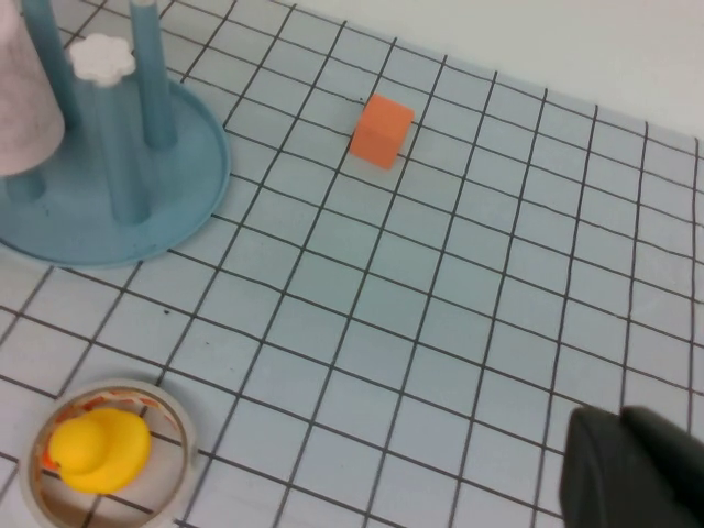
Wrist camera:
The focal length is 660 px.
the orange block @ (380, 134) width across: 3.6cm
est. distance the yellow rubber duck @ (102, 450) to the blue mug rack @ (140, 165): 21.8cm
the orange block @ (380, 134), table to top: 3.5cm
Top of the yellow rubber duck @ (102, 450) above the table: 4.2cm
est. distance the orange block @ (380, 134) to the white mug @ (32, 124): 23.7cm
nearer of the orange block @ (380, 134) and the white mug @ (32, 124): the white mug
